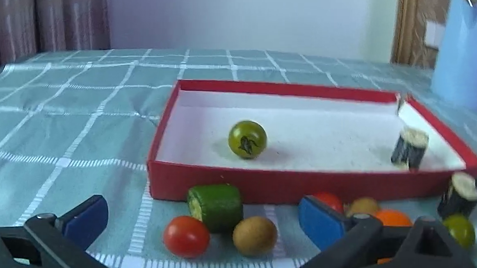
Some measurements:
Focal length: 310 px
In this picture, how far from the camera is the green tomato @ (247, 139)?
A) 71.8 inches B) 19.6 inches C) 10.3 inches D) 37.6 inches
C)

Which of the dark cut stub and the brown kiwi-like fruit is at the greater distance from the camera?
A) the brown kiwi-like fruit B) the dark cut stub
B)

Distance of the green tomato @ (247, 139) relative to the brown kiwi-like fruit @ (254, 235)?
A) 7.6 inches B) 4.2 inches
B)

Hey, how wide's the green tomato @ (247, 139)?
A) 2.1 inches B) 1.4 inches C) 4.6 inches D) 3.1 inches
B)

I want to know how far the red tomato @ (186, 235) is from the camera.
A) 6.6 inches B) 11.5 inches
A)

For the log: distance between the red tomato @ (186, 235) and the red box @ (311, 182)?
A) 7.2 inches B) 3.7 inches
B)

